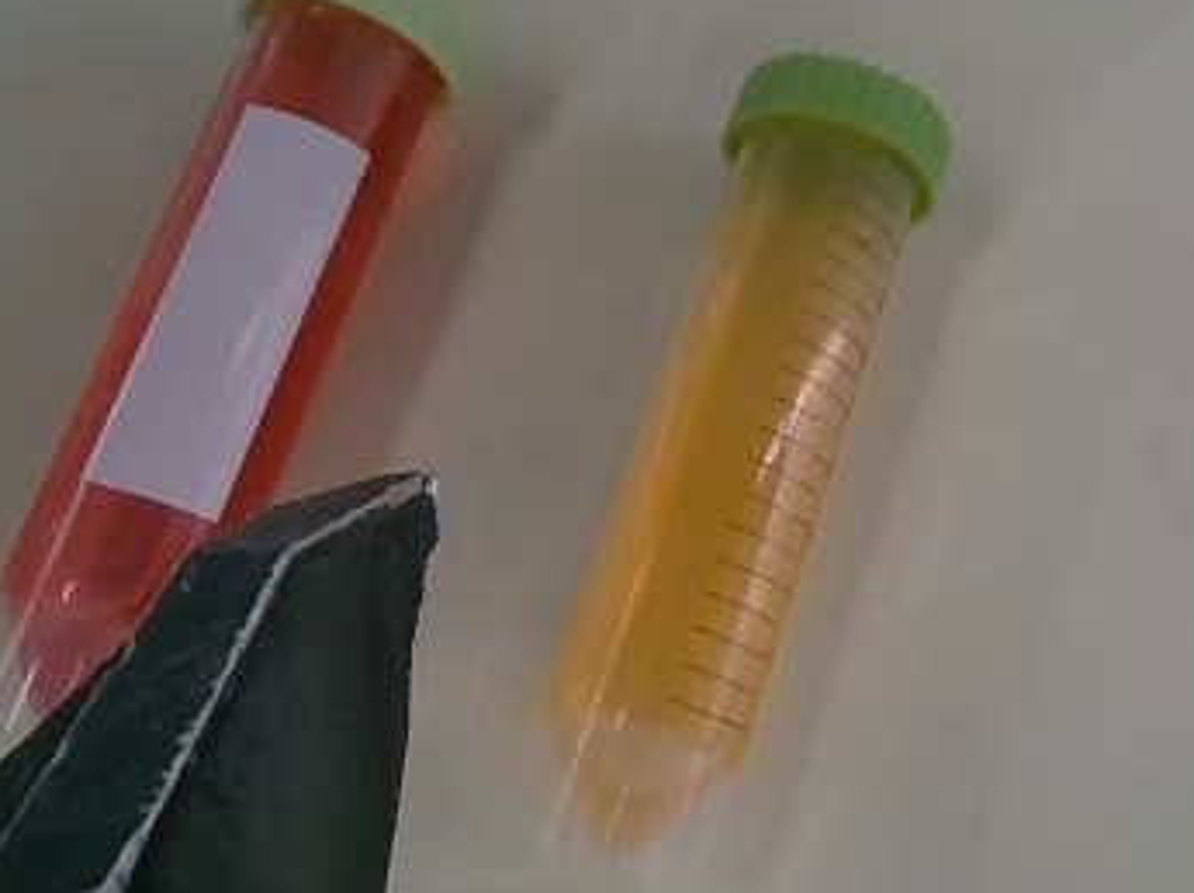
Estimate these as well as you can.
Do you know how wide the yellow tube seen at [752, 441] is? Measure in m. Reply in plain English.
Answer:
The span of the yellow tube seen at [752, 441] from edge to edge is 0.026m.
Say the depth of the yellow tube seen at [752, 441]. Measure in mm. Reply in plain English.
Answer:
The yellow tube seen at [752, 441] appears at a camera distance of 184mm.
